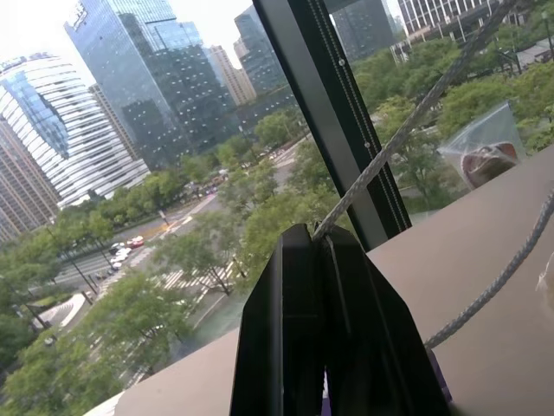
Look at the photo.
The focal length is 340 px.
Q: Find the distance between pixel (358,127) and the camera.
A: ~72.5 centimetres.
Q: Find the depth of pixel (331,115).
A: ~73.0 centimetres.
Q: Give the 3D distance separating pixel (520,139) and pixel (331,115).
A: ~50.2 centimetres.
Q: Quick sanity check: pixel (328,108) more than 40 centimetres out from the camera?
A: Yes.
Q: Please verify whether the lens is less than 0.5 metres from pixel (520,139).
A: No.
